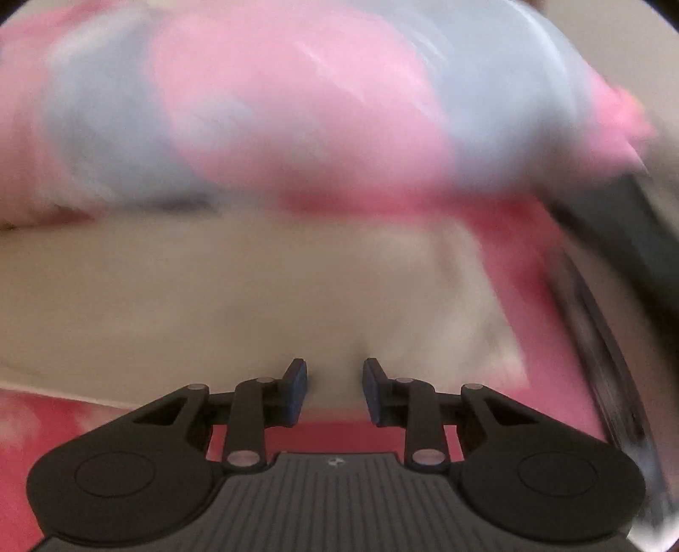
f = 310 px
How far does the camera sit from the point at (98, 126)? That's 209 millimeters.
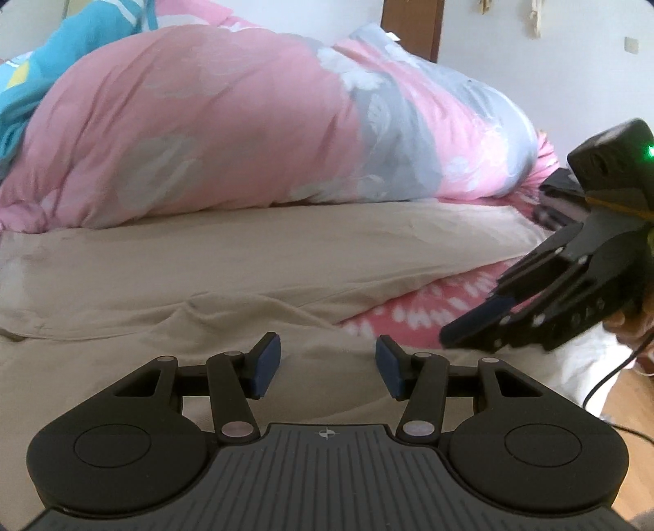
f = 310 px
How far does the camera sit from the point at (166, 411)? That's 63 millimeters.
